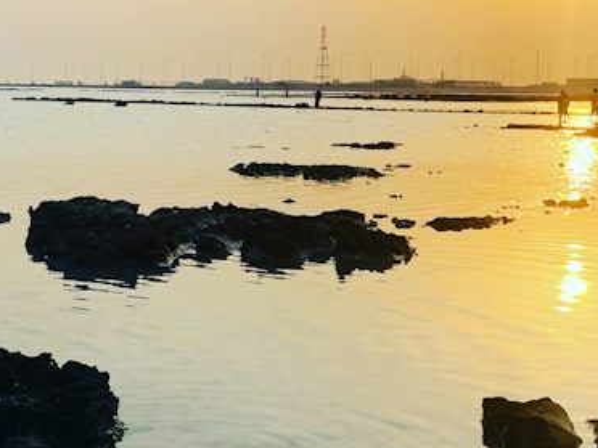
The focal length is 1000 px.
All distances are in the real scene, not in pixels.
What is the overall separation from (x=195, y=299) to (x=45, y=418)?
10.0 meters

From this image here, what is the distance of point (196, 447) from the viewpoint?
13.5m

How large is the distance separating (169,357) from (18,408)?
494cm

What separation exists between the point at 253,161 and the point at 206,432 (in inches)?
1872

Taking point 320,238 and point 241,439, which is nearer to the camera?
point 241,439

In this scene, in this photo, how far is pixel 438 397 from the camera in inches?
626

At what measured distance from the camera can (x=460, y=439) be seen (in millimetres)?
14126

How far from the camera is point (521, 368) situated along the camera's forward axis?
17.7m

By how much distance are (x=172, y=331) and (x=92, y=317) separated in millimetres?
2201

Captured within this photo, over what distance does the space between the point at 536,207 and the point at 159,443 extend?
29812mm

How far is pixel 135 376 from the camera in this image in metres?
16.6

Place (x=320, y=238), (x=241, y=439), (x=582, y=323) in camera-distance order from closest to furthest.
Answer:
(x=241, y=439), (x=582, y=323), (x=320, y=238)

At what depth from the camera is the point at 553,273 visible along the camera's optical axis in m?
26.7

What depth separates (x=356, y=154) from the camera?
68.5 metres

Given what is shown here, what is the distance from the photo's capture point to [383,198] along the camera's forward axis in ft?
144

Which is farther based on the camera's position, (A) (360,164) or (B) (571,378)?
(A) (360,164)

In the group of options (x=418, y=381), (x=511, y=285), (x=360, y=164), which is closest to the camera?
(x=418, y=381)

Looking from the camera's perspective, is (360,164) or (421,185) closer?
(421,185)

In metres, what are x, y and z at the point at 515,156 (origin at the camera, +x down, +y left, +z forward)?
(-4.64, -14.53, 69.41)

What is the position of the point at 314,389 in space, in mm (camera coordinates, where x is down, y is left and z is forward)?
(2592, -214, 16166)

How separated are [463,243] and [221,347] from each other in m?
15.0

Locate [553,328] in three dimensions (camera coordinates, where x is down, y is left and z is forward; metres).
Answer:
(2.03, -4.98, 20.57)

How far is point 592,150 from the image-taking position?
77890 mm
